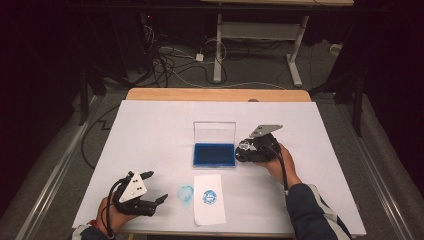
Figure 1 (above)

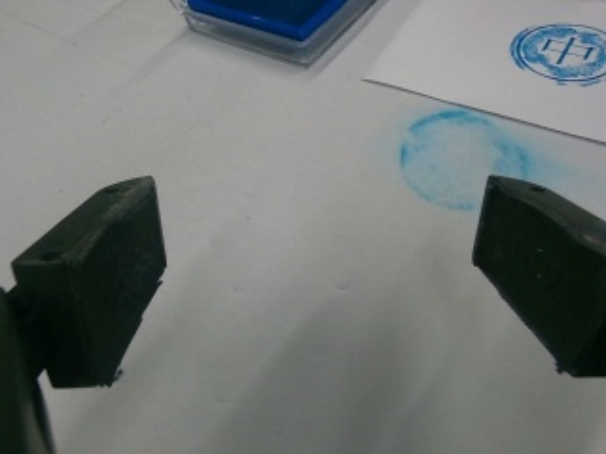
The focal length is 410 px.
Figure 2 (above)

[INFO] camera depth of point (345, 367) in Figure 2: 121 millimetres
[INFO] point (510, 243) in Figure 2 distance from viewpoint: 90 millimetres
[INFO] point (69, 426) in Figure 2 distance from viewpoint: 124 millimetres
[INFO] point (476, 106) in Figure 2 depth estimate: 168 millimetres
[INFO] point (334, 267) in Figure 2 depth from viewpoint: 139 millimetres
